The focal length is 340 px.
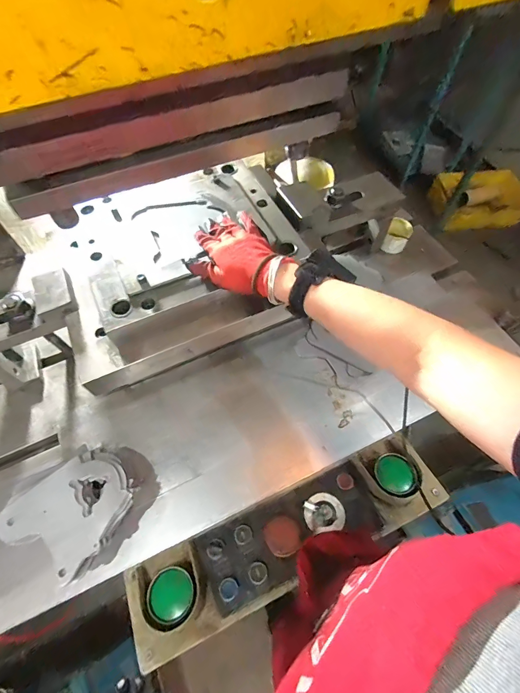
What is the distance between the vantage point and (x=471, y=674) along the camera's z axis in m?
0.172

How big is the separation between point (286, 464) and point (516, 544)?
0.378 meters

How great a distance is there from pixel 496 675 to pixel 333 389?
17.93 inches

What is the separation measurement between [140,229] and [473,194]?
1.968m

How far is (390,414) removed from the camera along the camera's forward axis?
57.9cm

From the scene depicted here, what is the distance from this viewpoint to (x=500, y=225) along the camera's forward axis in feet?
6.301

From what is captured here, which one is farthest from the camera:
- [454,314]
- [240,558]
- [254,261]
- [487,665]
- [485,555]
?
[454,314]

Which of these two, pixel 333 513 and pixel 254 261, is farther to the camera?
pixel 333 513

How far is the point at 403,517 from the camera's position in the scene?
561 mm

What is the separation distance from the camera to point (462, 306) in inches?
28.84

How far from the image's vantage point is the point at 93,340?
1.636 feet

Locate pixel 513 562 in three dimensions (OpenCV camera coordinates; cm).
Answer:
(15.1, 12.9, 20.2)

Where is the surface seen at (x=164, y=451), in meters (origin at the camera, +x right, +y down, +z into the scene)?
(-0.160, 0.175, 0.567)

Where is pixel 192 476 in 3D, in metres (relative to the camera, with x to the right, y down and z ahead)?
(-0.110, 0.213, 0.553)

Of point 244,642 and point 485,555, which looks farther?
point 244,642

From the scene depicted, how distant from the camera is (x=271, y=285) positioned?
422 mm

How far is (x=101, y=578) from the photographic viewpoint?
0.472 meters

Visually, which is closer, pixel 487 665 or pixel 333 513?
pixel 487 665

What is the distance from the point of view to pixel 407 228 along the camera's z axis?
77.0cm

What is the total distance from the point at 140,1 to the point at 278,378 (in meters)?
0.526

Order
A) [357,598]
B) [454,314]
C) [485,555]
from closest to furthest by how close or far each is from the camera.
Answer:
[485,555] → [357,598] → [454,314]

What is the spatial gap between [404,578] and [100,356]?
0.441 m

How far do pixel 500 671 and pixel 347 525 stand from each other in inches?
16.47
